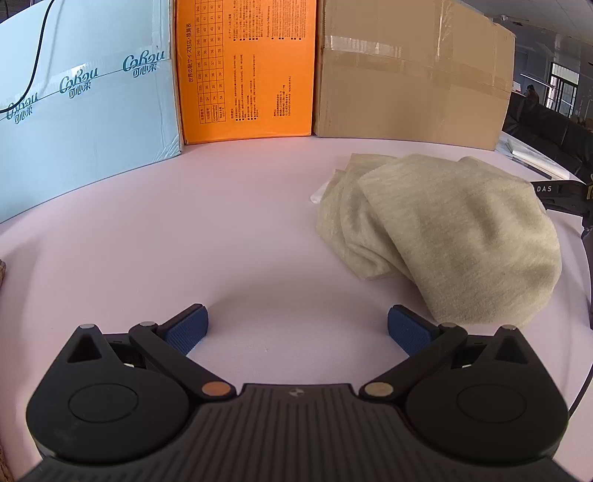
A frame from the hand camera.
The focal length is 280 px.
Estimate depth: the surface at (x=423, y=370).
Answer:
0.068 m.
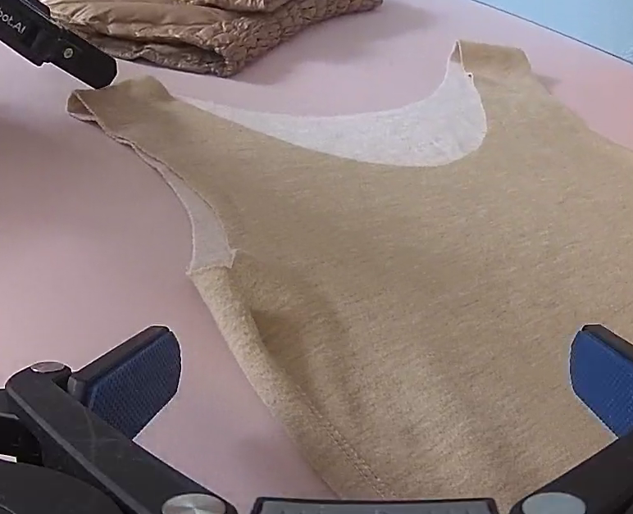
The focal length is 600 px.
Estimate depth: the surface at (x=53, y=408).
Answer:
0.081 m.
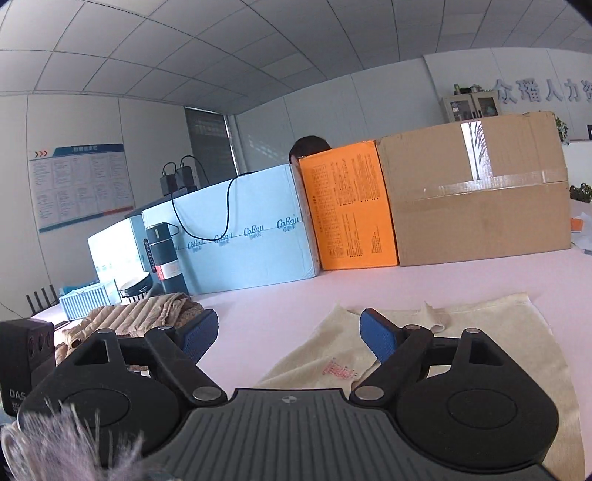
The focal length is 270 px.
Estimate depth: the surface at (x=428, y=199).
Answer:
0.517 m.
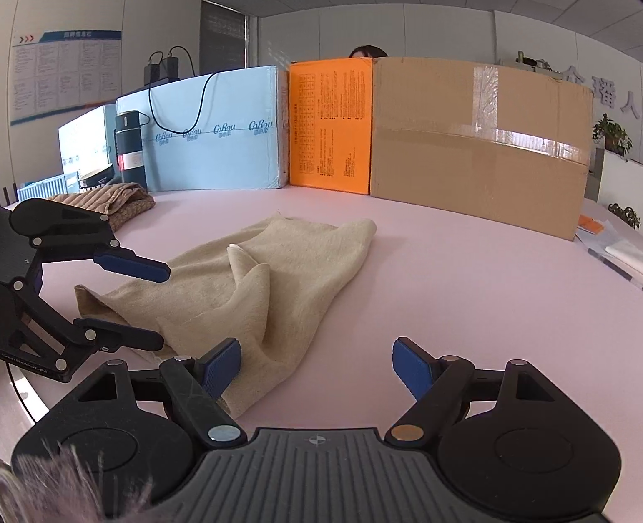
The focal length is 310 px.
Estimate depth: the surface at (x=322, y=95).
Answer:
0.606 m.
